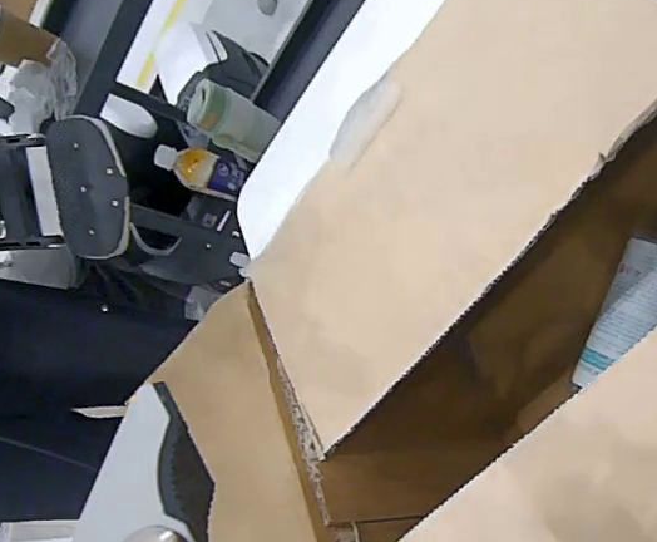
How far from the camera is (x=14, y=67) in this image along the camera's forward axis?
0.927 meters

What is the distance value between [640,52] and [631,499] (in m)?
0.135

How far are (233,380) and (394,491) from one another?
10.0cm

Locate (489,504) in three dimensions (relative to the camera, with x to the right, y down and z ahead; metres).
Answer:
(0.047, 0.072, 0.172)

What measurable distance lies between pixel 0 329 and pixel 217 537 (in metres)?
0.710

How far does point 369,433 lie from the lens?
28.8cm

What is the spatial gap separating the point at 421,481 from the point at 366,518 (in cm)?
4.4

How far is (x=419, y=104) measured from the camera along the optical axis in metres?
0.264

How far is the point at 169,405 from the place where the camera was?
116 millimetres

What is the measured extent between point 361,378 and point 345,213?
0.079m

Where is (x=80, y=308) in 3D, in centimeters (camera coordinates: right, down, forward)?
(-34.2, 6.2, 99.4)

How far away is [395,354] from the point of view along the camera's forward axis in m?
0.247

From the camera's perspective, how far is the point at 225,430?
0.320 meters

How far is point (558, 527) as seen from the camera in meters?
0.151

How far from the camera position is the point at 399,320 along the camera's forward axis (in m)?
0.249

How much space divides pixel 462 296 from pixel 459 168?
0.168 feet

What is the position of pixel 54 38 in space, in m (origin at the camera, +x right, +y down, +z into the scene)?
(-0.336, -0.288, 0.898)

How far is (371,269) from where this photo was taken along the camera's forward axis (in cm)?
27.0
